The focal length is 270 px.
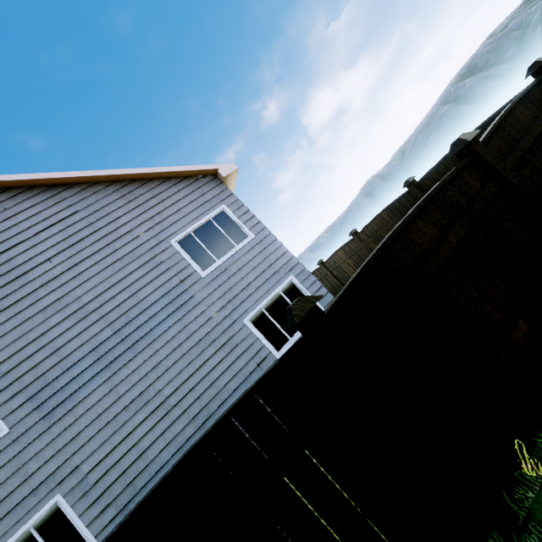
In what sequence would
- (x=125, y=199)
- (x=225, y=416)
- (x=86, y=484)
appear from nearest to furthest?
1. (x=225, y=416)
2. (x=86, y=484)
3. (x=125, y=199)

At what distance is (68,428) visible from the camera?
5750 mm

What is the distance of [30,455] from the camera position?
546 cm

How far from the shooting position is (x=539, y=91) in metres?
4.30

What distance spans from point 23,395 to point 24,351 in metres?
0.93

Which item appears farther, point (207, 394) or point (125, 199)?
point (125, 199)

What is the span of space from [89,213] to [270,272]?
5167 mm

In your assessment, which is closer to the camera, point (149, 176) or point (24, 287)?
point (24, 287)

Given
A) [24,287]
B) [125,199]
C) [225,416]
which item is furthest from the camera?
[125,199]

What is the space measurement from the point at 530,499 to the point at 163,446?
628 centimetres

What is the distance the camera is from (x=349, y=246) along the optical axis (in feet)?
35.6

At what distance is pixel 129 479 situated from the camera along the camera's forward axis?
569cm

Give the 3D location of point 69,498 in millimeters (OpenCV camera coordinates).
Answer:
(-4004, 4526, 5395)

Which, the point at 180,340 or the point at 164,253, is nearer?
the point at 180,340

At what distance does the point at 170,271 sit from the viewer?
24.0 ft

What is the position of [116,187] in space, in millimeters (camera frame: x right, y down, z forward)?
(-4398, -2374, 7711)

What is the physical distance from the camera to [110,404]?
19.8 feet

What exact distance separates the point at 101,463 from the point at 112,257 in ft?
15.3

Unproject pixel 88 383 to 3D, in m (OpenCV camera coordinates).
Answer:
(-4.10, 2.52, 6.08)

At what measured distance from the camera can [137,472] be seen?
18.9ft

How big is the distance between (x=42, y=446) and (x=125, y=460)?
1649 millimetres

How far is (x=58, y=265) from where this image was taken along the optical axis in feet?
22.1

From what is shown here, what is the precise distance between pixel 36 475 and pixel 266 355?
521 centimetres
